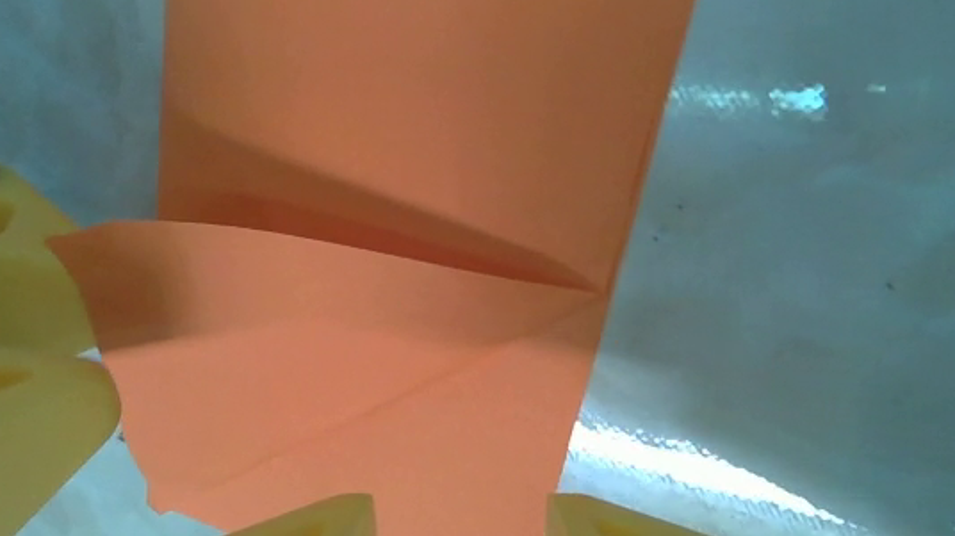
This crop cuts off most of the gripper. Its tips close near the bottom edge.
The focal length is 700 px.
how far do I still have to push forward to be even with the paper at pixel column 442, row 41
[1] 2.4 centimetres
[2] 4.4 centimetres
[2]

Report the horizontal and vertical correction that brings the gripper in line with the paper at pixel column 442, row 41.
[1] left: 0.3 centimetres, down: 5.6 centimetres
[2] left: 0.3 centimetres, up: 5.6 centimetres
[2]

